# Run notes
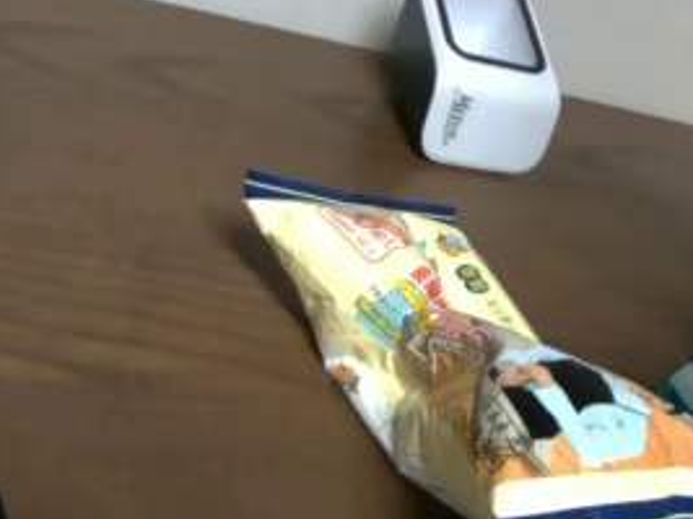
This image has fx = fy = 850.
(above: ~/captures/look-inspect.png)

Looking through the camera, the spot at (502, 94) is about 487 mm away.
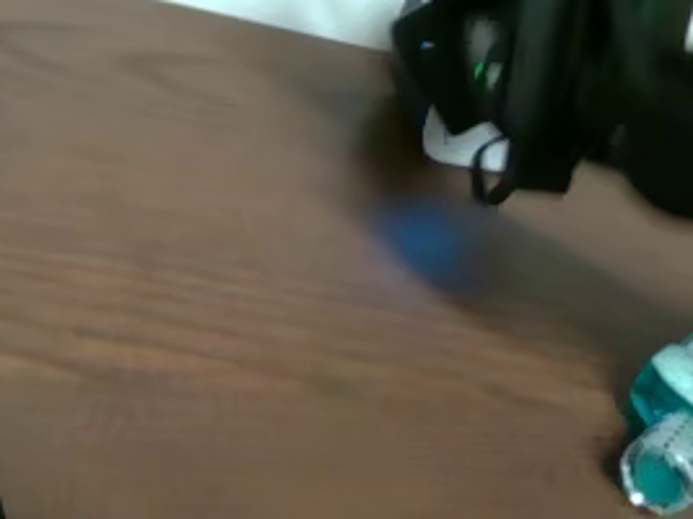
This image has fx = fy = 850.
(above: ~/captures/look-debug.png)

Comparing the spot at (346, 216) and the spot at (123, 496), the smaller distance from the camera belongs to the spot at (123, 496).
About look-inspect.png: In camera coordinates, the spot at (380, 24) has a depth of 612 mm.
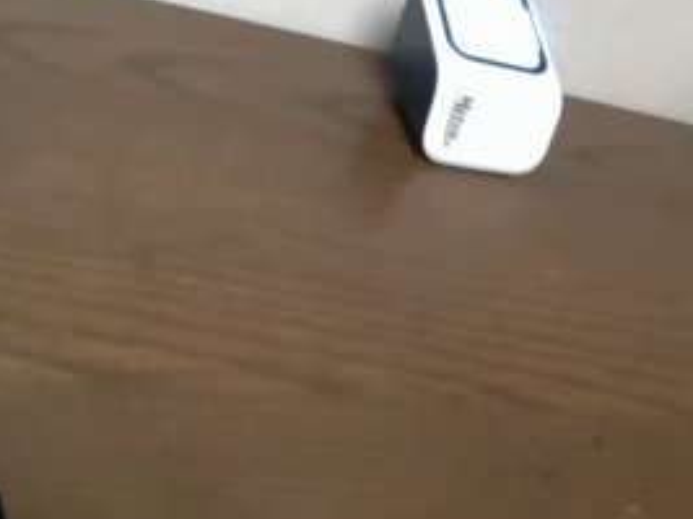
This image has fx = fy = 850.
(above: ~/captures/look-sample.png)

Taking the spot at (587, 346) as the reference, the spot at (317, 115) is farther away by 94 mm.
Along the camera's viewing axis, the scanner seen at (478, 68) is 481 mm out.
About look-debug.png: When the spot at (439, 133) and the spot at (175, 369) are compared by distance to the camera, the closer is the spot at (175, 369).
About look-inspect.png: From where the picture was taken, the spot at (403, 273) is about 363 mm away.
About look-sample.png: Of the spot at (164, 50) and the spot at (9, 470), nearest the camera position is the spot at (9, 470).
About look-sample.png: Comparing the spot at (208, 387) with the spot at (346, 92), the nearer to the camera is the spot at (208, 387).
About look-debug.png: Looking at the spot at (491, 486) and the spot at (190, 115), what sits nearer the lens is the spot at (491, 486).
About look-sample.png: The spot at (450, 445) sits 335 mm from the camera.
